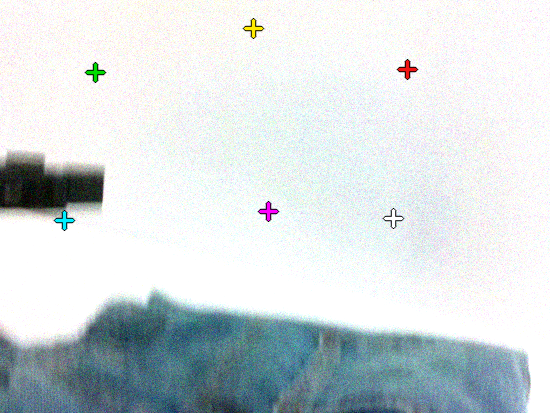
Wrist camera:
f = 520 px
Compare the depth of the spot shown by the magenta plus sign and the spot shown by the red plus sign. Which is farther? The spot shown by the magenta plus sign.
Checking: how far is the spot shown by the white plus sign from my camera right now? 36.4 cm.
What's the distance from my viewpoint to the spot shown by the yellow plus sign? 39.0 cm.
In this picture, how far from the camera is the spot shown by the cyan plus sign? 52.2 cm.
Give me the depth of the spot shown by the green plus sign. 48.0 cm.
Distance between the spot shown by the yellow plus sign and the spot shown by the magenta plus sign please 14.0 cm.
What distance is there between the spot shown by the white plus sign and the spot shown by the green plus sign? 30.3 cm.
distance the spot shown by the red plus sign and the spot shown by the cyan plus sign 36.7 cm.
